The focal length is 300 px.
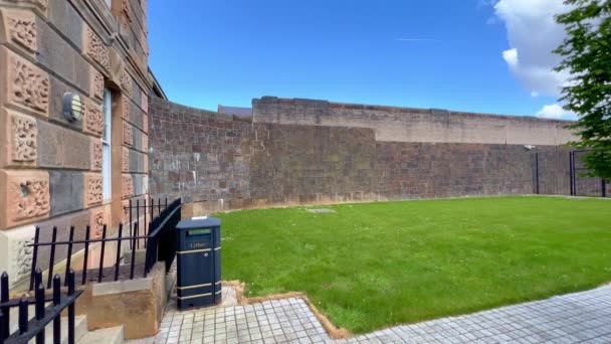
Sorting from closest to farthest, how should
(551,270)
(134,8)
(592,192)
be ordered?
1. (551,270)
2. (134,8)
3. (592,192)

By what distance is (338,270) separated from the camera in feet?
16.3

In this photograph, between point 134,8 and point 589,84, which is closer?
point 589,84

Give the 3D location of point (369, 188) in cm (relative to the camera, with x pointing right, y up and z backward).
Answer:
(328, -85, -1541)

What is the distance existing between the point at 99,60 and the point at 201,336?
4.17 meters

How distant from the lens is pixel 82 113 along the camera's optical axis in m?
3.87

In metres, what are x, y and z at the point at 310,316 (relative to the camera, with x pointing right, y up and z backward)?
(0.05, -1.70, -3.53)

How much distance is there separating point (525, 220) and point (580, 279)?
5.69m

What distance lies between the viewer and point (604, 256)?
5.55 meters

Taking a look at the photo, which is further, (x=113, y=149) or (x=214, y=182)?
(x=214, y=182)

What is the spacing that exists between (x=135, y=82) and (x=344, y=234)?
599cm

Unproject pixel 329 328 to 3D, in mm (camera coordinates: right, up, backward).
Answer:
(254, -1682, -3230)

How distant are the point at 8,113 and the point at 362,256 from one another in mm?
5218

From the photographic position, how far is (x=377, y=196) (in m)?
15.6

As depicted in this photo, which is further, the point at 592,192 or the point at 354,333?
the point at 592,192

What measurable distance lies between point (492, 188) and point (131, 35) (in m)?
20.0

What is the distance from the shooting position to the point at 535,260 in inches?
213

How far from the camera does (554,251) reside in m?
5.84

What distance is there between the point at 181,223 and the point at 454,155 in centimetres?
1724

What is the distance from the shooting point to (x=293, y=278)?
4.63m

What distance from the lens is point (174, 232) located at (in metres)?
4.66

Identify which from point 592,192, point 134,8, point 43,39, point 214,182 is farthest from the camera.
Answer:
point 592,192

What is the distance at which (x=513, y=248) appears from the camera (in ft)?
20.1
